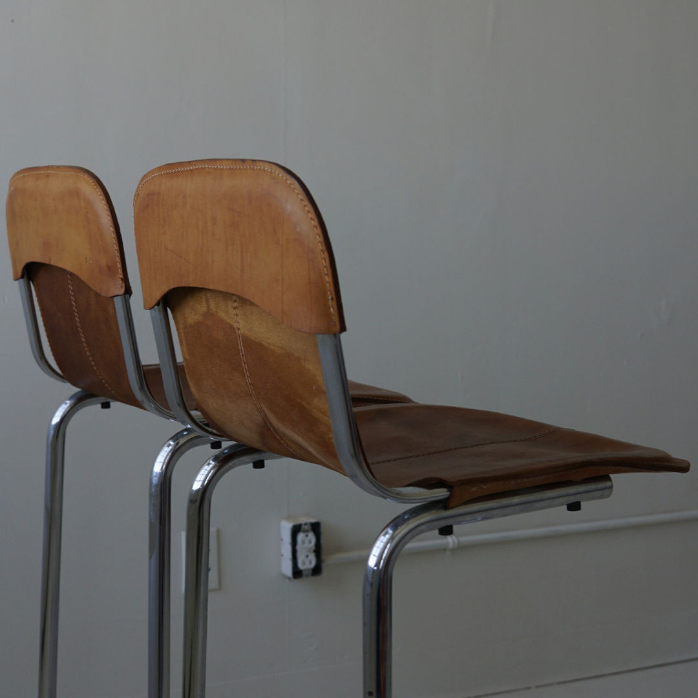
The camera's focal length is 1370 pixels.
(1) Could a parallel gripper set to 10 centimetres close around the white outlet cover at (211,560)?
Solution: Yes.
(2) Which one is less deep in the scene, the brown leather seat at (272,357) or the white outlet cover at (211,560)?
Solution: The brown leather seat.
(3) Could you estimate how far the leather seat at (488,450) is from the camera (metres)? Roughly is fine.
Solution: Roughly 1.54 metres.
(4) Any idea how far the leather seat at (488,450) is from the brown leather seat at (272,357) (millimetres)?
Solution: Roughly 312 millimetres.
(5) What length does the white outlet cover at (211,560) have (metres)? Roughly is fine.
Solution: Roughly 0.11 metres.
